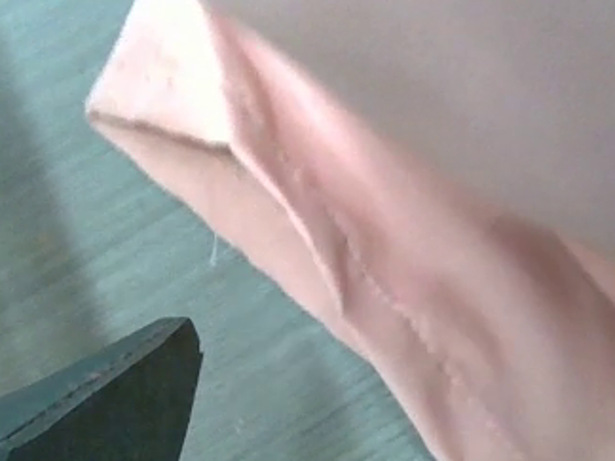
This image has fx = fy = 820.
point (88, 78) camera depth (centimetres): 28.9
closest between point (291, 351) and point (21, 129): point (291, 351)
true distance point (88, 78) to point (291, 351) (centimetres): 12.3
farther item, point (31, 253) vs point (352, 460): point (31, 253)
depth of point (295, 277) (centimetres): 23.5
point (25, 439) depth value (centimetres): 9.6
